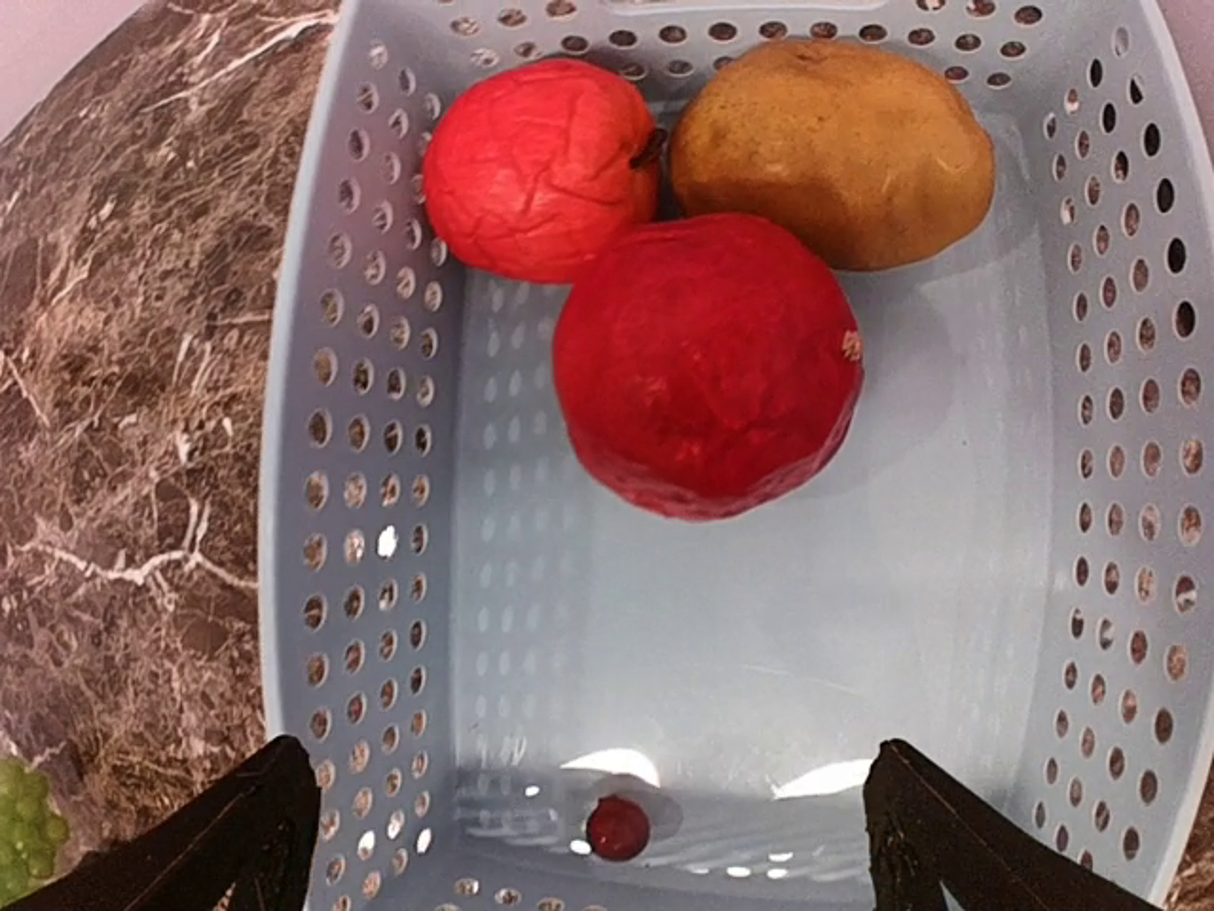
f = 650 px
[INFO] width of the red fruit near (706, 359) in scene (cm): 7
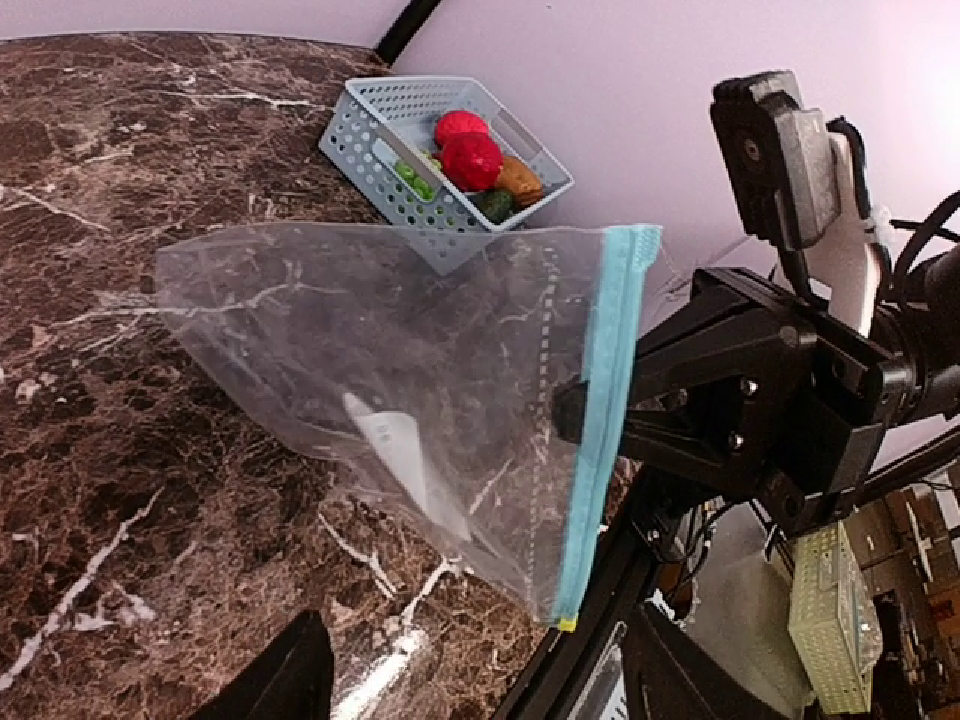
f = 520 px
[INFO] width of the food near (471, 158) in scene (cm): 7
